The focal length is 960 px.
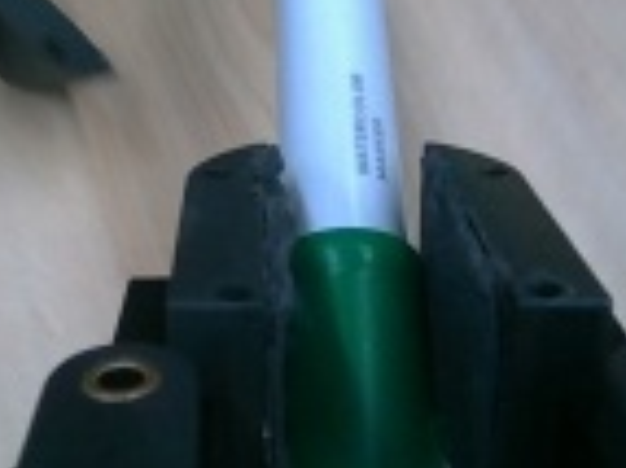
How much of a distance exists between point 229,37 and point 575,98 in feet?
0.220

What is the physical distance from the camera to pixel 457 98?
17.9 centimetres

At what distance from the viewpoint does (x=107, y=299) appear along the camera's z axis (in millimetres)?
159

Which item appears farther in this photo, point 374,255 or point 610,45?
point 610,45

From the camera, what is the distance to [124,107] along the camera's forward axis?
17.6cm

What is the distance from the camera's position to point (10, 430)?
0.486 feet

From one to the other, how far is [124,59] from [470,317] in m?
0.118

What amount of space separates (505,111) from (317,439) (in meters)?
0.106

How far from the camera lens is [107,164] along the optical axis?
0.170 metres

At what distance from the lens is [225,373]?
7.3cm

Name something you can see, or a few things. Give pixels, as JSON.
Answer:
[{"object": "white barrel", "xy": [356, 102]}, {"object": "marker", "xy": [339, 159]}]

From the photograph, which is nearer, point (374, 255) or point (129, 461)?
point (129, 461)

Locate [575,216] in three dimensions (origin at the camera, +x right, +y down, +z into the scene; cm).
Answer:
(4.6, -0.3, 16.8)

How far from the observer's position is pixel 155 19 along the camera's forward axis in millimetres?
185

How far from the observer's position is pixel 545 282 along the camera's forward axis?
0.076 m

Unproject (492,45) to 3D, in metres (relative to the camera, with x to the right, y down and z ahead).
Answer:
(0.035, -0.037, 0.185)
